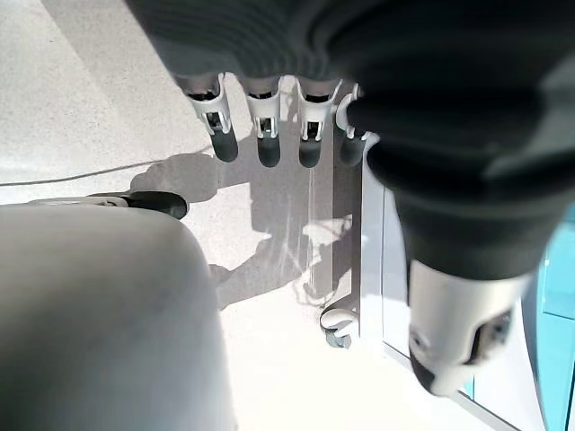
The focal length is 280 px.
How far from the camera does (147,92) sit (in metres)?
0.60

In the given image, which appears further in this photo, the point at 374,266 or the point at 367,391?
the point at 367,391

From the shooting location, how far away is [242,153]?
67.9cm

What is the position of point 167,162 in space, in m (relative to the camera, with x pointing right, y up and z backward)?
(-0.263, 0.173, -0.629)

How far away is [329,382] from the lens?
2.811 feet

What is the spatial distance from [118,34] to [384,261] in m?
0.74

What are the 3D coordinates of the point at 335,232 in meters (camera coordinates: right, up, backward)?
(0.155, 0.018, -0.793)

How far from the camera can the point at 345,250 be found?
0.81 meters

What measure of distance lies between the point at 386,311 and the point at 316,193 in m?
0.35

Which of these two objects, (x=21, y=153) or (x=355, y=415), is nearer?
(x=21, y=153)

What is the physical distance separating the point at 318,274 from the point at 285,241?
5.70 inches

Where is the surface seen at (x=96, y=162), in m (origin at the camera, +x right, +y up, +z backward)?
(-0.393, 0.161, -0.583)

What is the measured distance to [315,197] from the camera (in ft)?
2.50

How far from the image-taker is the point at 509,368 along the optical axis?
38.5cm

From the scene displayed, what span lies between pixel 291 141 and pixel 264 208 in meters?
0.19

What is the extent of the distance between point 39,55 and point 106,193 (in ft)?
0.92

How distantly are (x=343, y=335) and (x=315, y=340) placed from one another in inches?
5.22

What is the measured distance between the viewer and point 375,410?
3.090ft

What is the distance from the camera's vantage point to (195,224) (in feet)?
2.16

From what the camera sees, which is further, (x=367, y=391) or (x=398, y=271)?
(x=367, y=391)

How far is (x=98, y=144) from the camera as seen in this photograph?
583mm
